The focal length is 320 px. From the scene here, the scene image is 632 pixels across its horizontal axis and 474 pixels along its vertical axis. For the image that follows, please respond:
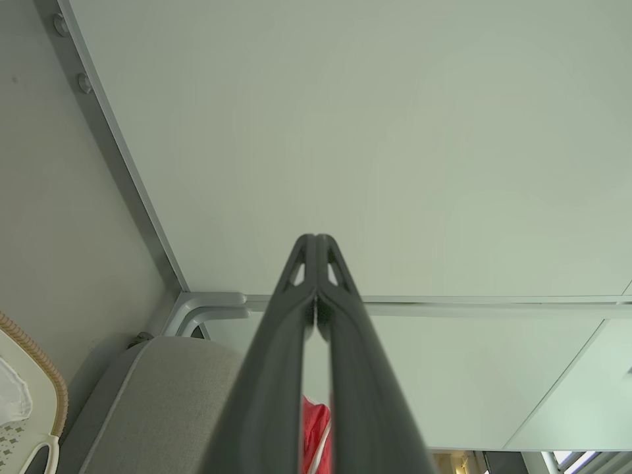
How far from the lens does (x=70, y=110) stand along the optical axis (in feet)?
1.918

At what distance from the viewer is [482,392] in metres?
1.138

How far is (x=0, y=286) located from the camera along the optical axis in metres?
0.462

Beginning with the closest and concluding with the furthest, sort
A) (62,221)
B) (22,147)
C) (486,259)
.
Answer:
(22,147) → (62,221) → (486,259)

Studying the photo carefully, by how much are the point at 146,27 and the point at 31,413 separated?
592 millimetres

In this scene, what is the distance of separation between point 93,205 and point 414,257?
0.725 metres

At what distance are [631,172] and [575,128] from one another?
166mm

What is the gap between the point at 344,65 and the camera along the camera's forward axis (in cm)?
52.2

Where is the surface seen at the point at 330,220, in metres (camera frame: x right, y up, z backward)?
(0.033, 0.039, -0.730)

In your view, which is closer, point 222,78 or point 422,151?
point 222,78

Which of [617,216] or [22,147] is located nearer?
[22,147]

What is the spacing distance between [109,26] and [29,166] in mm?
270

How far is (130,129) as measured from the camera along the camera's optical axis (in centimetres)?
61.1

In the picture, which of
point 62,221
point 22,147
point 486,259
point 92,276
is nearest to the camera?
point 22,147

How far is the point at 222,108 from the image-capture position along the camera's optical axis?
1.896 ft

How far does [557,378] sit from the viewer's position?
41.55 inches

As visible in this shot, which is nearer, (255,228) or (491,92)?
(491,92)

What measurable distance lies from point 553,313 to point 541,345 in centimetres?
15.0

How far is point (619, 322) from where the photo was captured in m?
0.860

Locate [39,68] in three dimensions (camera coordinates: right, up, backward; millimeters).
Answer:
(-481, 294, -513)

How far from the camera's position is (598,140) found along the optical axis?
1.845ft

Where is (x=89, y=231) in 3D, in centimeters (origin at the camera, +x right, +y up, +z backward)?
(-46.7, 1.2, -64.2)

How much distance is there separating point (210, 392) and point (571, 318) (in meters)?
0.925
